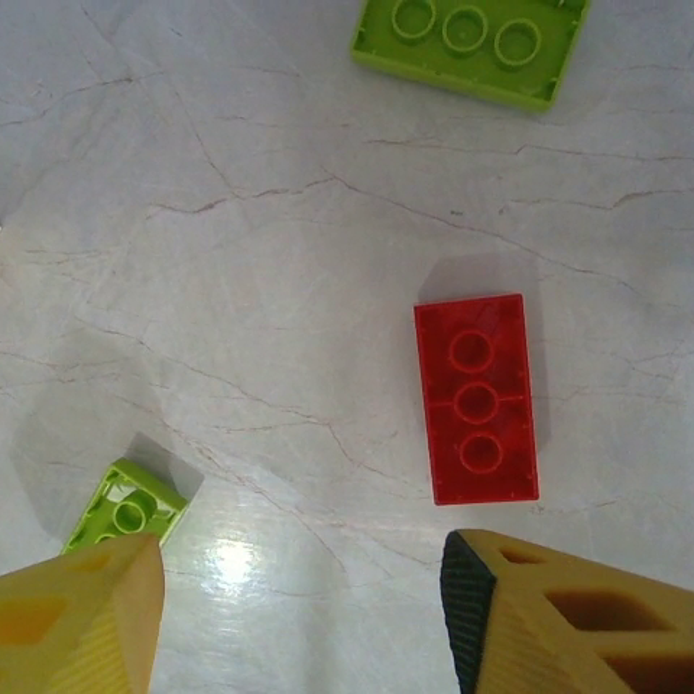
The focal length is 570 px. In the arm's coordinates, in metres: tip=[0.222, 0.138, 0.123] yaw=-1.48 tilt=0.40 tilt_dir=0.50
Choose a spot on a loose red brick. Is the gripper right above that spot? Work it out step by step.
Loose red brick: pixel (476, 398)
Spot straight below the gripper: (352, 417)
Error right in the image ≈ 0.040 m
Error up in the image ≈ 0.011 m
Image right, in the arm's axes = (cos(yaw), sin(yaw)) = (cos(-1.48), sin(-1.48)) = (0.091, -0.996)
Image up, in the arm's axes = (-sin(yaw), cos(yaw)) = (0.996, 0.091)
Move = error right × image right + error up × image up = 0.040 × (0.091, -0.996) + 0.011 × (0.996, 0.091) = (0.015, -0.039) m
Goal = tip + move = (0.222, 0.138) + (0.015, -0.039) = (0.237, 0.099) m
Distance to move = √(0.015² + (-0.039)²) = 0.042 m
Lined up (within 0.02 m)? 0.042 ≥ 0.02, so no
